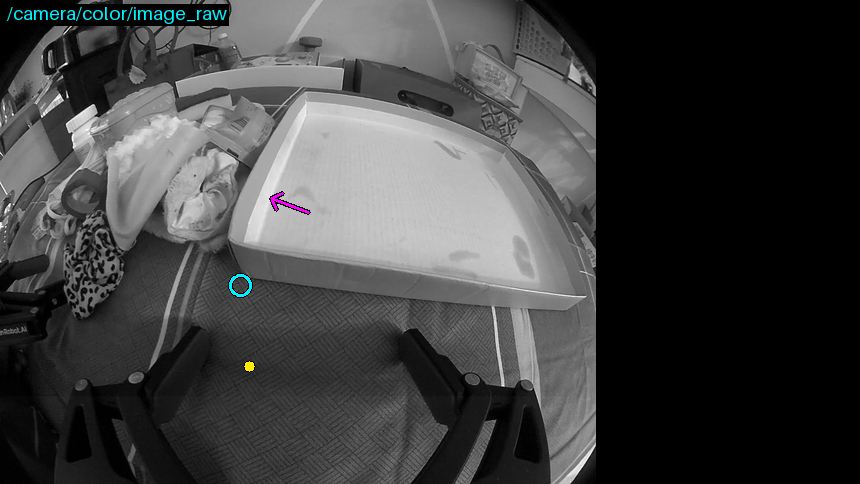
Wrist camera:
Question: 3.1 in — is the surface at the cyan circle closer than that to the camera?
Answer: nope

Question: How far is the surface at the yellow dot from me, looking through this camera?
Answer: That's 3.4 in.

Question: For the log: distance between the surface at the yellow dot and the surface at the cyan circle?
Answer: It comes to 1.5 in.

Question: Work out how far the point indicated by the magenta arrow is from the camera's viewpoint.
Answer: I'd say 5.5 in.

